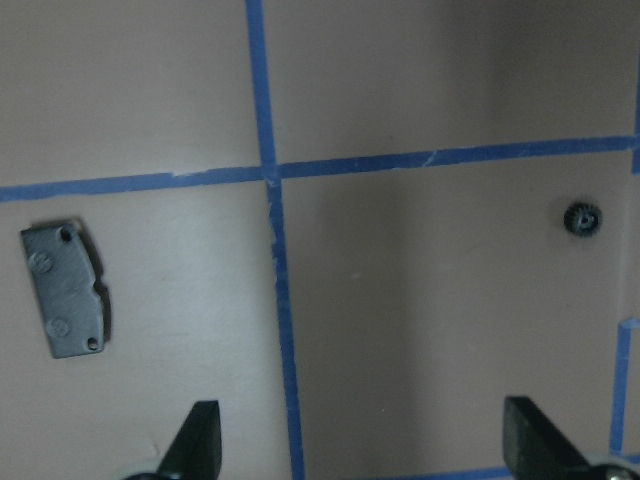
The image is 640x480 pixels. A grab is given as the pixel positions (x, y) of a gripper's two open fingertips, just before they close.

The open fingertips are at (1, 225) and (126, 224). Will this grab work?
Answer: No

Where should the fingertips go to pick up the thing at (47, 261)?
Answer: [[26, 294], [118, 283]]

